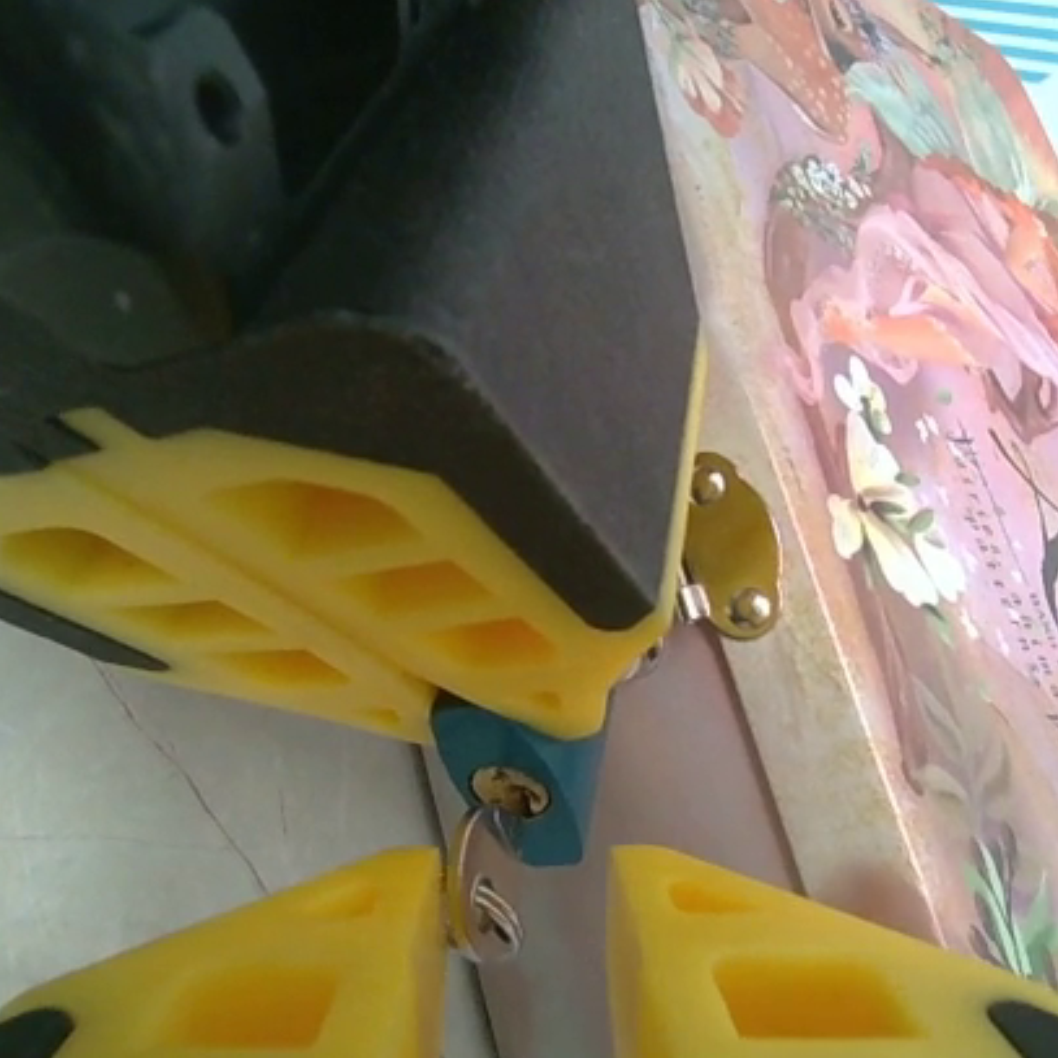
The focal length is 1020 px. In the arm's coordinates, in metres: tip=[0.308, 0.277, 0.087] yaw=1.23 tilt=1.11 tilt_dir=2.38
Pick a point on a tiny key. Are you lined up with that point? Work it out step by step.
Tiny key: at (484, 898)
Spot straight below the gripper: (526, 900)
Error right in the image: about 0.000 m
Error up in the image: about 0.001 m
Image right, in the arm's axes = (cos(yaw), sin(yaw)) = (cos(1.23), sin(1.23)) = (0.334, 0.942)
Image up, in the arm's axes = (-sin(yaw), cos(yaw)) = (-0.942, 0.334)
Move = error right * image right + error up * image up = 0.000 * (0.334, 0.942) + 0.001 * (-0.942, 0.334) = (-0.001, 0.000) m
Goal = tip + move = (0.308, 0.277) + (-0.001, 0.000) = (0.307, 0.277) m
Length of the move = sqrt((-0.001)^2 + 0.000^2) = 0.001 m
Lined up (within 0.02 m)? 0.001 < 0.02, so yes
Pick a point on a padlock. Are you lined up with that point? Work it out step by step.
Padlock: at (536, 786)
Spot straight below the gripper: (526, 900)
Error right in the image: about -0.003 m
Error up in the image: about 0.008 m
Image right, in the arm's axes = (cos(yaw), sin(yaw)) = (cos(1.23), sin(1.23)) = (0.334, 0.942)
Image up, in the arm's axes = (-sin(yaw), cos(yaw)) = (-0.942, 0.334)
Move = error right * image right + error up * image up = -0.003 * (0.334, 0.942) + 0.008 * (-0.942, 0.334) = (-0.009, 0.000) m
Goal = tip + move = (0.308, 0.277) + (-0.009, 0.000) = (0.299, 0.277) m
Length of the move = sqrt((-0.009)^2 + 0.000^2) = 0.009 m
Lined up (within 0.02 m)? 0.009 < 0.02, so yes
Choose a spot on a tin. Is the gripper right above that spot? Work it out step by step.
Tin: at (939, 409)
Spot straight below the gripper: (526, 900)
Error right in the image: about 0.074 m
Error up in the image: about 0.077 m
Image right, in the arm's axes = (cos(yaw), sin(yaw)) = (cos(1.23), sin(1.23)) = (0.334, 0.942)
Image up, in the arm's axes = (-sin(yaw), cos(yaw)) = (-0.942, 0.334)
Move = error right * image right + error up * image up = 0.074 * (0.334, 0.942) + 0.077 * (-0.942, 0.334) = (-0.048, 0.095) m
Goal = tip + move = (0.308, 0.277) + (-0.048, 0.095) = (0.260, 0.372) m
Length of the move = sqrt((-0.048)^2 + 0.095^2) = 0.106 m
Lined up (within 0.02 m)? 0.106 >= 0.02, so no
